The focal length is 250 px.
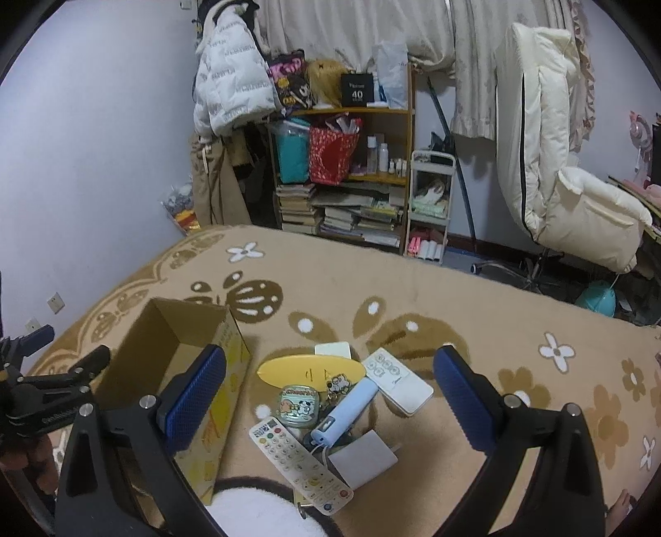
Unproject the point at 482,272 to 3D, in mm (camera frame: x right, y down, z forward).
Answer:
(812, -15, 1171)

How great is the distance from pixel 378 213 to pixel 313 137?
1.546 ft

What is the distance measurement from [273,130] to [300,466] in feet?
4.064

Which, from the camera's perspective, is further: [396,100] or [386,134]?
[386,134]

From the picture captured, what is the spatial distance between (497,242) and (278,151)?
4.250 feet

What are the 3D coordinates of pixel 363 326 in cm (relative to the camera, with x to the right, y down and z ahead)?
(5.7, 8.5, 40.9)

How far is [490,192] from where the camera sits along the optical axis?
1104 mm

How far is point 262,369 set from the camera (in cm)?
32.6

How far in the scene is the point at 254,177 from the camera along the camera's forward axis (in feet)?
4.342

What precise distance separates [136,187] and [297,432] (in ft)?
4.666

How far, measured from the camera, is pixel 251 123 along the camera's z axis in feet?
3.586

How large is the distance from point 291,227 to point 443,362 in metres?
1.329

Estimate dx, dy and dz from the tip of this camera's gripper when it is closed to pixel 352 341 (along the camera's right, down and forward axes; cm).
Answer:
(3.5, 6.7, 25.9)

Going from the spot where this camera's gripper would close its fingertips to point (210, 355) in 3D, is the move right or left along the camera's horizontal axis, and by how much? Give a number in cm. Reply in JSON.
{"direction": "left", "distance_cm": 5.0}

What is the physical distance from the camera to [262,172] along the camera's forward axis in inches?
52.65

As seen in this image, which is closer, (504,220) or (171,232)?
(504,220)

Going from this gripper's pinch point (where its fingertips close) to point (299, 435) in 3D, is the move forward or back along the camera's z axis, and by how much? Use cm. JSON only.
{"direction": "forward", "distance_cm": 14.5}

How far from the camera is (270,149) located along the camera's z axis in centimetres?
116.3

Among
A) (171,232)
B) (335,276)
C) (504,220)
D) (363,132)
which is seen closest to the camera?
(335,276)

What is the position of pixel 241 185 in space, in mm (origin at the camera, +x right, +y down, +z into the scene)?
(-478, -490, 1286)

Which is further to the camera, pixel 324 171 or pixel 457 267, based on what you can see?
pixel 457 267

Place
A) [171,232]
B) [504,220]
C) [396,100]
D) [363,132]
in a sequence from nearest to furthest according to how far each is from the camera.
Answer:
[396,100]
[363,132]
[504,220]
[171,232]

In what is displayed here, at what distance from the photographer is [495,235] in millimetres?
1217

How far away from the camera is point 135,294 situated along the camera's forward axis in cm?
49.9

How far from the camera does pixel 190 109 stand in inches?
44.82

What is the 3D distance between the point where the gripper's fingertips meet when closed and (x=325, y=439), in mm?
169

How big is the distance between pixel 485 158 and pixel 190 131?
167.1cm
